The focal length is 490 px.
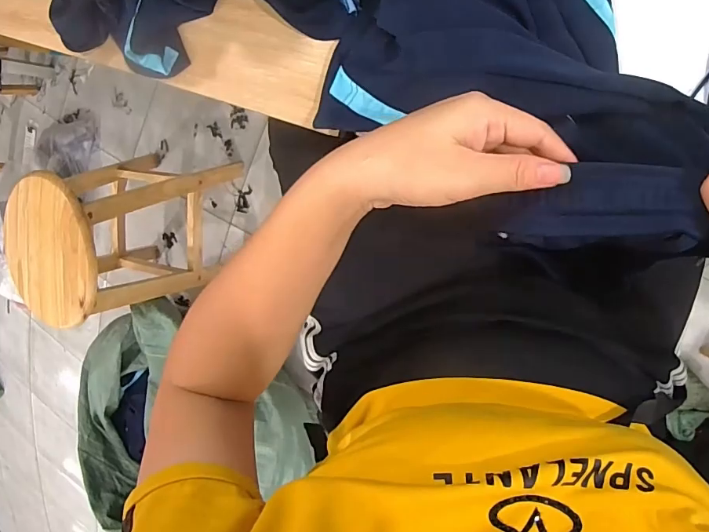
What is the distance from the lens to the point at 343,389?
428 mm

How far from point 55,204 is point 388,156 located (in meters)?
0.759

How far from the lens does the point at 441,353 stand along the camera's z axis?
0.382m

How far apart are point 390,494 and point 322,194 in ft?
0.532

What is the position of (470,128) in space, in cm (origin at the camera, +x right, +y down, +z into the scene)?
(6.0, -7.2, 24.2)

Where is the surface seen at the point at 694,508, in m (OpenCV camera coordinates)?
(0.168, 0.140, 0.188)

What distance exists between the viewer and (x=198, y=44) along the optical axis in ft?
1.547

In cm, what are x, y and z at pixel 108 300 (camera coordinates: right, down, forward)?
(-49.0, 8.3, 86.9)

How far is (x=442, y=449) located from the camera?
0.247 meters

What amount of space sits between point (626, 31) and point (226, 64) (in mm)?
404

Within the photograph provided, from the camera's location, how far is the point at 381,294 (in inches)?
19.54

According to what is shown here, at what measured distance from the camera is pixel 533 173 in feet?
0.809

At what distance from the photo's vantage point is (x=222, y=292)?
0.297m

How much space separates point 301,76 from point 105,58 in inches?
10.93

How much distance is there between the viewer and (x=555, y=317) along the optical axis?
14.80 inches

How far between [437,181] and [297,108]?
256 millimetres

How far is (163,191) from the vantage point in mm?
945
